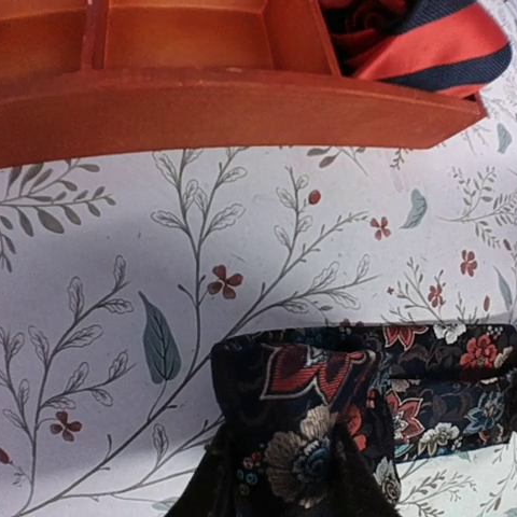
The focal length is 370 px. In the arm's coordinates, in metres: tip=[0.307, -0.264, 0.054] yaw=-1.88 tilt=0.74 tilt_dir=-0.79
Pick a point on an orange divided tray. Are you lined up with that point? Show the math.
Orange divided tray: pixel (51, 80)
Going straight down, the gripper lands at: (284, 439)
Gap right in the image ≈ -0.074 m
Gap up in the image ≈ 0.100 m
Image right, in the arm's axes = (cos(yaw), sin(yaw)) = (cos(-1.88), sin(-1.88)) = (-0.304, -0.953)
Image up, in the arm's axes = (-sin(yaw), cos(yaw)) = (0.953, -0.304)
Move = gap right × image right + gap up × image up = -0.074 × (-0.304, -0.953) + 0.100 × (0.953, -0.304) = (0.118, 0.040) m
Target = tip + move = (0.307, -0.264) + (0.118, 0.040) = (0.425, -0.224) m
Length of the move = √(0.118² + 0.040²) = 0.125 m
Lined up (within 0.02 m)? 0.125 ≥ 0.02, so no
